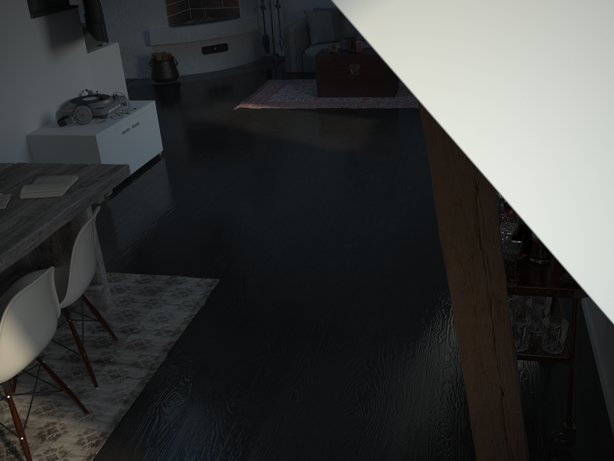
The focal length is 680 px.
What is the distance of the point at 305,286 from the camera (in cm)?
393

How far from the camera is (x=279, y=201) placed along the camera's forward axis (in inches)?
203

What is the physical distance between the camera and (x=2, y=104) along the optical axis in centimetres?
516

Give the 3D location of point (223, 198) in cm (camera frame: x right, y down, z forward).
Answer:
(-64, -25, 529)

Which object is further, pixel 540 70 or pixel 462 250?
pixel 462 250

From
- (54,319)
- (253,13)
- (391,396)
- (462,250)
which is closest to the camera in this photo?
(462,250)

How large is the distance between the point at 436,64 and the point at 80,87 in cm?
588

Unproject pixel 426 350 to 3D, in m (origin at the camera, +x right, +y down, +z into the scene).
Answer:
(0.58, 0.58, 3.28)

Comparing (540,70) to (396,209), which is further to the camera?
(396,209)

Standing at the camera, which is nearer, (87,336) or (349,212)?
(87,336)

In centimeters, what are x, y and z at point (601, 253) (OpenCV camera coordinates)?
(37, 3, 83)

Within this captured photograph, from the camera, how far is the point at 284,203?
5.12m

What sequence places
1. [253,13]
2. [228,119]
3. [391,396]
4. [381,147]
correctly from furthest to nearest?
1. [253,13]
2. [228,119]
3. [381,147]
4. [391,396]

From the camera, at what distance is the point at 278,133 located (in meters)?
6.81

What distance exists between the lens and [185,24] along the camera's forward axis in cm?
970

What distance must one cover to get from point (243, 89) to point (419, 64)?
8.14m

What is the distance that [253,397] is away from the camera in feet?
9.99

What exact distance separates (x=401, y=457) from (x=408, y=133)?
4334 millimetres

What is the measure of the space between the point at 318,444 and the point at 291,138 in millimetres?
4257

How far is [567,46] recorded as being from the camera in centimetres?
74

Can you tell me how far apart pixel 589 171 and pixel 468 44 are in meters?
0.21

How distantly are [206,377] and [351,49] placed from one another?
18.1 feet

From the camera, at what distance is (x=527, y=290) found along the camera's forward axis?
2329 millimetres
